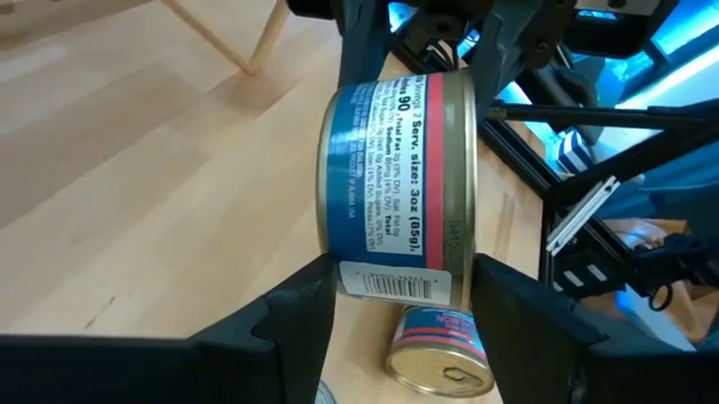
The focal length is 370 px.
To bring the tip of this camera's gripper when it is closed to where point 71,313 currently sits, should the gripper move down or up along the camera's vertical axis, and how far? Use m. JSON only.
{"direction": "down", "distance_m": 0.045}

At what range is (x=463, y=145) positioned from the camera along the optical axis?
97mm

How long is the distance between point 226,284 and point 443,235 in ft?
0.711

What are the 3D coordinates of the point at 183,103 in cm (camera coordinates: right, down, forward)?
(-15.7, -8.9, 31.7)

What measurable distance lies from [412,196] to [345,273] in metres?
0.033

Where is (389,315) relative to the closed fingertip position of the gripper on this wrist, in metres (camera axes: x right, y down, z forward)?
(0.015, 0.085, 0.231)

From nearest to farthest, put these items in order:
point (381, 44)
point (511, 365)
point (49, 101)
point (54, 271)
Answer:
point (511, 365), point (381, 44), point (54, 271), point (49, 101)

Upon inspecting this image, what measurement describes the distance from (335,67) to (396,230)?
1.337 feet

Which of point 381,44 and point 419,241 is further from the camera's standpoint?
point 381,44

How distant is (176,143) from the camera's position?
0.974 feet

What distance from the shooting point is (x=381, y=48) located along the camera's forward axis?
175 mm

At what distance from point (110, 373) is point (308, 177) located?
0.329m

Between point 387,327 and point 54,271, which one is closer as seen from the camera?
point 54,271

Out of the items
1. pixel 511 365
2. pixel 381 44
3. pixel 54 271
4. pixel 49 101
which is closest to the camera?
pixel 511 365

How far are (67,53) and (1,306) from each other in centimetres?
19.4

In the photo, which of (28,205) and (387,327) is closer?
(28,205)

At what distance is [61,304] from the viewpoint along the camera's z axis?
21.1 cm

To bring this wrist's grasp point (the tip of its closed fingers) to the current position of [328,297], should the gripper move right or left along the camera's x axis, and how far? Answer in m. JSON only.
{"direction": "left", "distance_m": 0.019}

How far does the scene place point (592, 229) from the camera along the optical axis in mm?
706

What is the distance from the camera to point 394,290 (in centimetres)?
11.1

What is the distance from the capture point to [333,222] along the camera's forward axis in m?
0.109

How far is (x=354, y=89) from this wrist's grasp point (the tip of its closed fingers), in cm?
5.9

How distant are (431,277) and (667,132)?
609 mm

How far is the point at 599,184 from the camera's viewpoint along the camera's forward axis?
1.972 feet

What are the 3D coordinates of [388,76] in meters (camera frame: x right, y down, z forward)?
(0.037, -0.185, 0.522)

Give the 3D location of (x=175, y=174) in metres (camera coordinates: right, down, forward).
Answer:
(-0.147, -0.024, 0.285)

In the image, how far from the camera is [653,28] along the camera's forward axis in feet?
0.473
